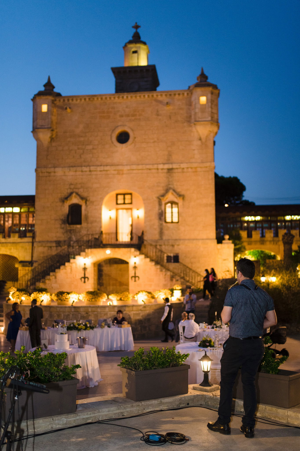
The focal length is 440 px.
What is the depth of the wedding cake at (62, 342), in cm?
840.6
